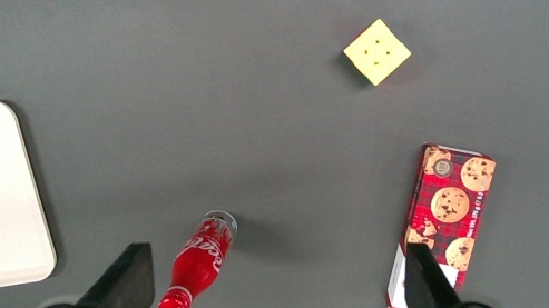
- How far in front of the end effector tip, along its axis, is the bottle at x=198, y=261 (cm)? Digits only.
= 30.9
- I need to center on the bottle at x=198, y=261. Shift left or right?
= left
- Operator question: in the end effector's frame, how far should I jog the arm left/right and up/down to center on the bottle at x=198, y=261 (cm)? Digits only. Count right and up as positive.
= -10.8, -16.6
